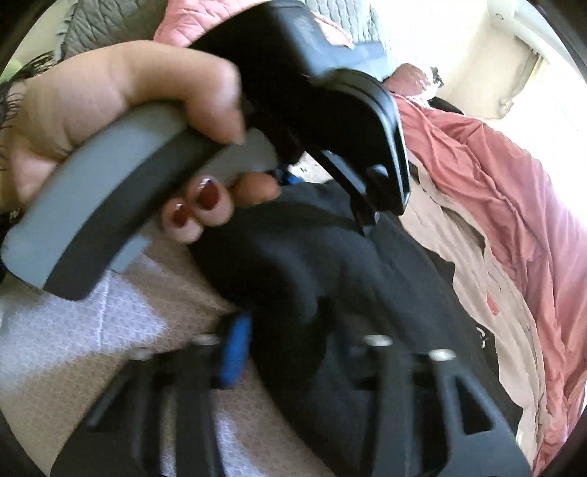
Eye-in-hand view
<question>What is the true 3D distance from the surface at (460, 310) to the surface at (467, 146), in cm?</question>
<answer>49.9 cm</answer>
<question>In this picture, how far from the camera is the surface at (460, 310), in cm?</question>
<answer>16.1 cm</answer>
<question>Find the depth of the surface at (157, 370). Give it in cm.</question>
<answer>6.0 cm</answer>
<question>Depth reading at the surface at (209, 278), in cm?</question>
<answer>11.1 cm</answer>
<question>distance from camera to the surface at (215, 309), in cm?</question>
<answer>10.1 cm</answer>
